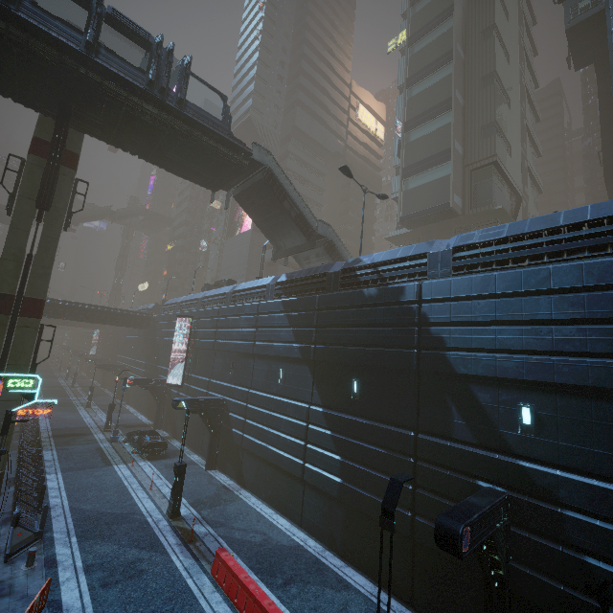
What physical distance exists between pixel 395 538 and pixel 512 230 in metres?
12.4

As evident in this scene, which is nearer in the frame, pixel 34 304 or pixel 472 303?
pixel 472 303

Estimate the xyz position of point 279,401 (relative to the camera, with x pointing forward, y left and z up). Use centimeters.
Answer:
(1795, 160, -558)

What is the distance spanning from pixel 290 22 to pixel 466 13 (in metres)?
34.2

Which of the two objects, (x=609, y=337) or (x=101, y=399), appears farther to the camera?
(x=101, y=399)

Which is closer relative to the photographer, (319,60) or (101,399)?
(101,399)

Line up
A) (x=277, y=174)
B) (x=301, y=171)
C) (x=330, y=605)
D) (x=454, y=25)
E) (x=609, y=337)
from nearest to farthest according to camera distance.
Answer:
(x=609, y=337) → (x=330, y=605) → (x=277, y=174) → (x=454, y=25) → (x=301, y=171)

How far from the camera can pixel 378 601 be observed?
7.00 metres

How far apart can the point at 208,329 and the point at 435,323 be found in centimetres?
2068

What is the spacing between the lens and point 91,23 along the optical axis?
14.3 metres

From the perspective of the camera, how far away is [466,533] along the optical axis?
7.19 meters

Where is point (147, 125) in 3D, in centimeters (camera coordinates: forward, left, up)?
(1698, 884, 1000)

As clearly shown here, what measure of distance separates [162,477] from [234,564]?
10965 millimetres

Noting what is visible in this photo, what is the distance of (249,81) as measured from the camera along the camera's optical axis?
169 feet

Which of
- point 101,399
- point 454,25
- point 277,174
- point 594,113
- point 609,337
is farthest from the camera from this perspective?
point 594,113

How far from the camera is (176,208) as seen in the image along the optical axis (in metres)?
75.6

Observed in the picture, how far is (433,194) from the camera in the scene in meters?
32.0

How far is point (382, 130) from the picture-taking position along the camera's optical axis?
67.9 m

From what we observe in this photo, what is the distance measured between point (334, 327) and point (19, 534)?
1552cm

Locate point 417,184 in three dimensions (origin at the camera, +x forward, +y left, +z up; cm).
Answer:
(3375, -1218, 1345)

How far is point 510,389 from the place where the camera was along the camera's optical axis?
988 cm

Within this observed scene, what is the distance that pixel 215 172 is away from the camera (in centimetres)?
2088

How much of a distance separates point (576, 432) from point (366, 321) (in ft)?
26.2
